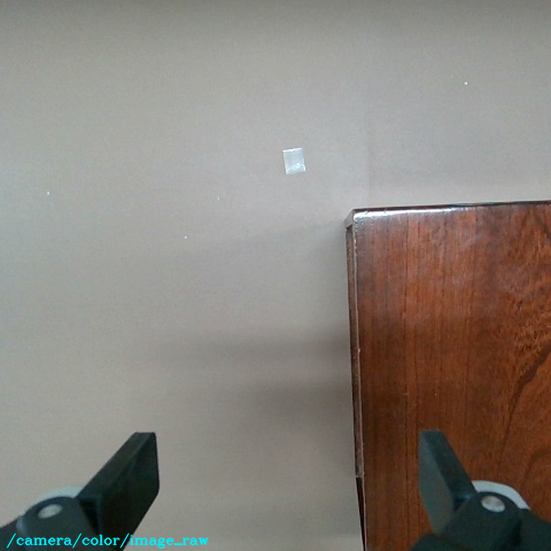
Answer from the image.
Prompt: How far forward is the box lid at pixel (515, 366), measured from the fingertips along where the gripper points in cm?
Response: Counting only the direction the gripper points, the box lid at pixel (515, 366) is ahead of the jaw tips by 19.4 centimeters.

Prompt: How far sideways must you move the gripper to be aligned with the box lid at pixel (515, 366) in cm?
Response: The TCP must translate sideways to align with the box lid at pixel (515, 366), by 17.1 centimeters to the right.

